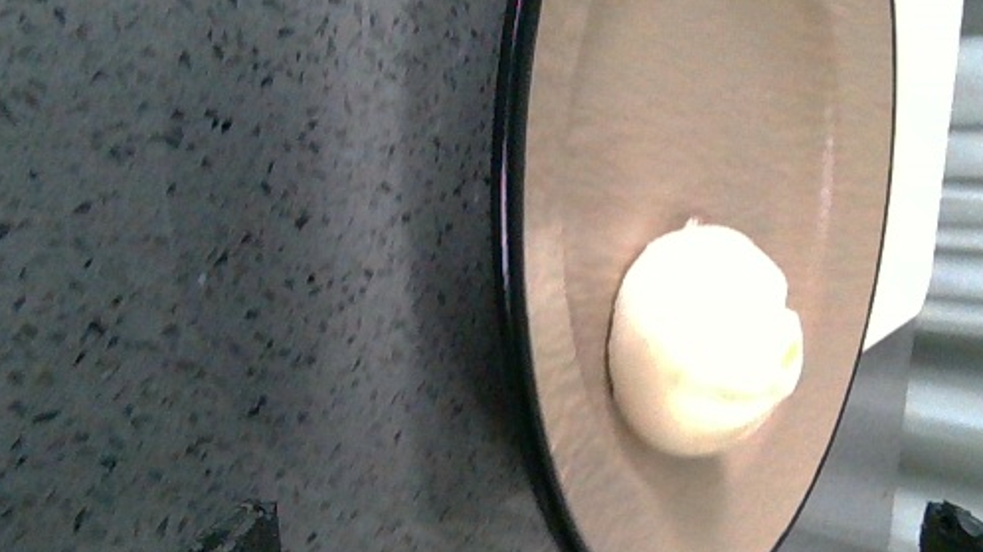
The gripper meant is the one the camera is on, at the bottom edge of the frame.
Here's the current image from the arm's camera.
What planar nudge makes the fingers point straight at the tan-brown plate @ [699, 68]? -> 4.0 centimetres right and 2.9 centimetres up
How far must I translate sideways so my jaws align with the creamy-white bun? -> 3.4 centimetres right
how far forward must the claw go to be level with the creamy-white bun -> approx. 8.1 centimetres
How far does the arm still need to advance before the fingertips are even with the tan-brown plate? -> approx. 14.9 centimetres
